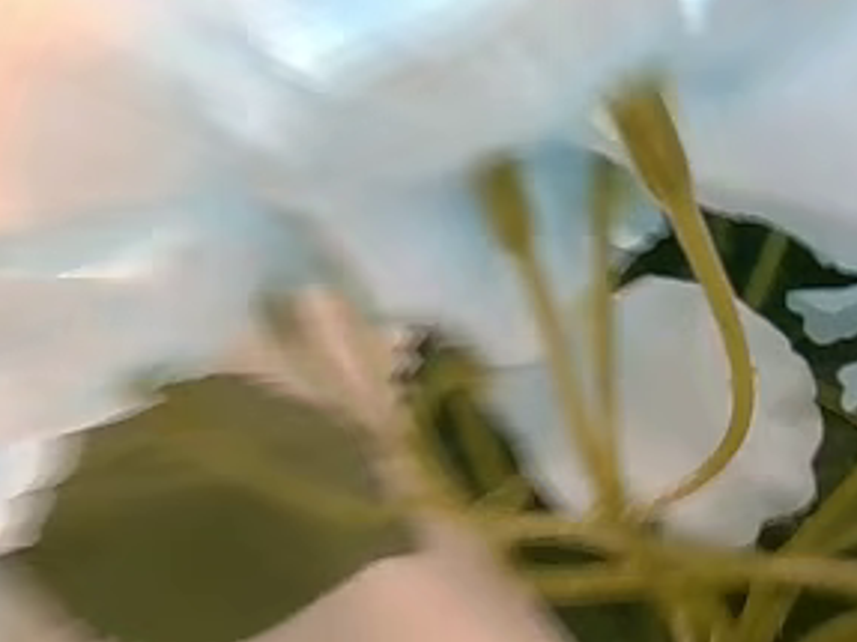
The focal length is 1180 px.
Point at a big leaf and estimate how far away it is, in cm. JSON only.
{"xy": [204, 515], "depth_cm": 20.9}
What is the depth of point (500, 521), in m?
0.177
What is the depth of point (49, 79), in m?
0.218
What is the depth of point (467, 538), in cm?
18.3
